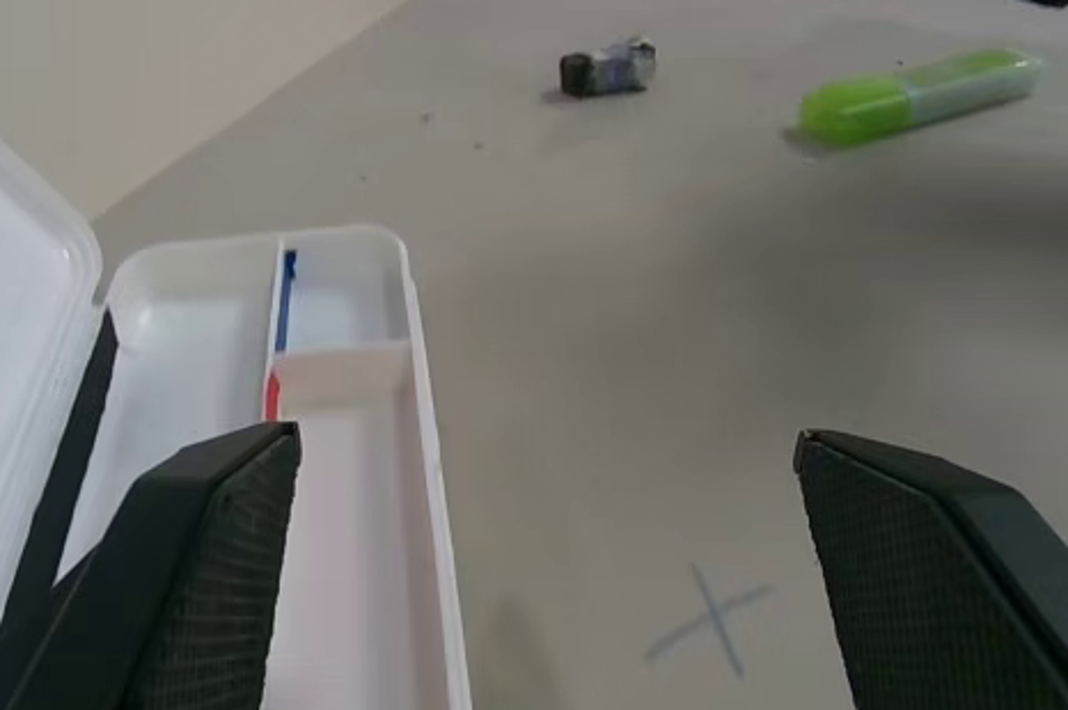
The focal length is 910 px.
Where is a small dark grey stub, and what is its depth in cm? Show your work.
Location: (608, 69)
Edges: (560, 74), (653, 62)
Size in the image = √((653 - 560)² + (74 - 62)²) = 94 px
True size ≈ 3.9 cm
Depth = focal length × true size / size in the image = 910 × 3.9 / 94 = 37.8 cm
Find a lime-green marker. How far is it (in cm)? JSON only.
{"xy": [917, 92], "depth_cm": 35.0}
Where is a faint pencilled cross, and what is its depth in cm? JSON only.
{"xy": [716, 621], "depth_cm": 18.2}
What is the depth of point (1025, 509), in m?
0.07
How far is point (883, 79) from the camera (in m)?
0.35
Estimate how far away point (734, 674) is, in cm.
17.3
